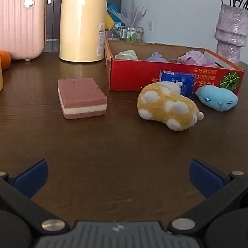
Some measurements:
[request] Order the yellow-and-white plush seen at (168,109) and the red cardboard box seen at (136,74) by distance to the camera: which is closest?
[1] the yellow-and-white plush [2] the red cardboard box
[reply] 1
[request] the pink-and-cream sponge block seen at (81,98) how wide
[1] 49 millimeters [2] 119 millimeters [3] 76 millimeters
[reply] 3
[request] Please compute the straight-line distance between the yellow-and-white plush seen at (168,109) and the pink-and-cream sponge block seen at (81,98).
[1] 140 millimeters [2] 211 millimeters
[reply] 1
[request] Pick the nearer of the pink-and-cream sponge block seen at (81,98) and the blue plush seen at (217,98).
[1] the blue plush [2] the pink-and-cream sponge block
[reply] 2
